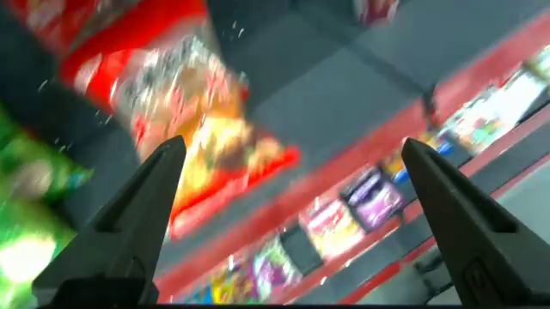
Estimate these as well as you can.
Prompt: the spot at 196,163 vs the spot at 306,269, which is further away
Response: spot at 306,269

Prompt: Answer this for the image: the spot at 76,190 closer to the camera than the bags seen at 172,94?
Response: no

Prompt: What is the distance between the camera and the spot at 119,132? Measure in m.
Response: 0.469

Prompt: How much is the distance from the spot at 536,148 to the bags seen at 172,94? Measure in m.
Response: 1.268

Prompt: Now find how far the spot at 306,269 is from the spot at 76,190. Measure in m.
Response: 0.491

